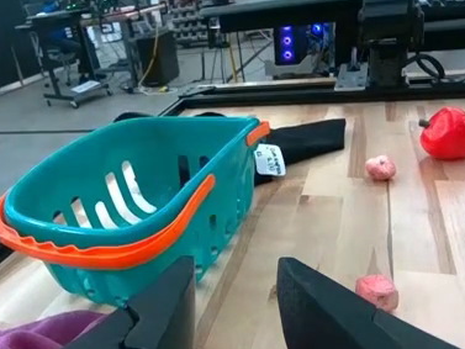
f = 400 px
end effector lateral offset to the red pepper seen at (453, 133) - Right: 0.27 metres
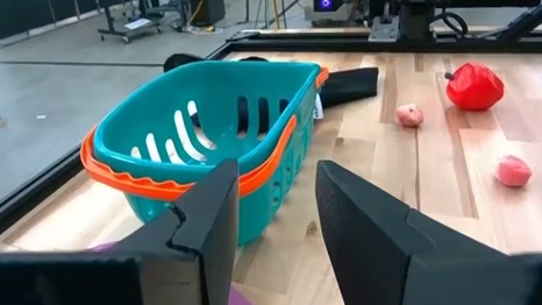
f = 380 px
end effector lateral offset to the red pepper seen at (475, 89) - Right: 0.27 metres
